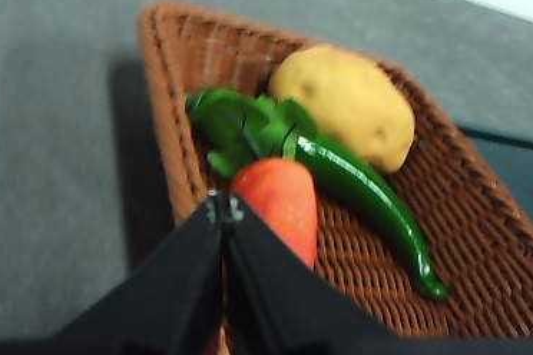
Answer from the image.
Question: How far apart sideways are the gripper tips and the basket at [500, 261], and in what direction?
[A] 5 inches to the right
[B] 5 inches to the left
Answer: A

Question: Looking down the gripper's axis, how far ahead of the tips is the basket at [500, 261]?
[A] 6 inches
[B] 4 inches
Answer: A

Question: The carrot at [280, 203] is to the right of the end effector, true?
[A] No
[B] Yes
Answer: B

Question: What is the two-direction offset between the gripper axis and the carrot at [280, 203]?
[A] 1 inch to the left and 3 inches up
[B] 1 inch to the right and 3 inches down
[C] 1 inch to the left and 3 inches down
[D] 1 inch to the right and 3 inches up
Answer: B

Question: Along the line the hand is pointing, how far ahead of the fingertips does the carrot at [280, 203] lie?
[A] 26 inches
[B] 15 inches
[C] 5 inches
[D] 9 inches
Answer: C

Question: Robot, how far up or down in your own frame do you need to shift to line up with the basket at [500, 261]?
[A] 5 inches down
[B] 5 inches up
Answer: A

